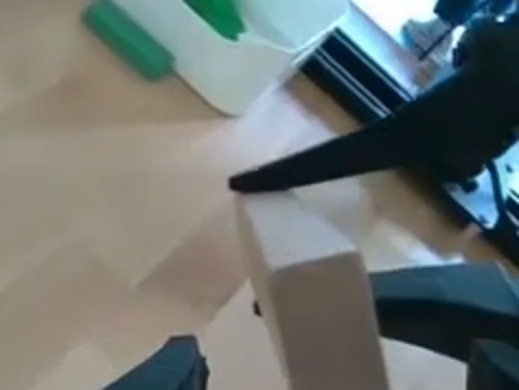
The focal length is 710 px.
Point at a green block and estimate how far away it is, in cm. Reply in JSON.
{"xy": [110, 20], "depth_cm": 54.9}
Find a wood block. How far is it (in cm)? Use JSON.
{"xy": [305, 264], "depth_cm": 12.0}
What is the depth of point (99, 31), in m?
0.552
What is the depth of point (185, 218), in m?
0.496
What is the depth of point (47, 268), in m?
0.415
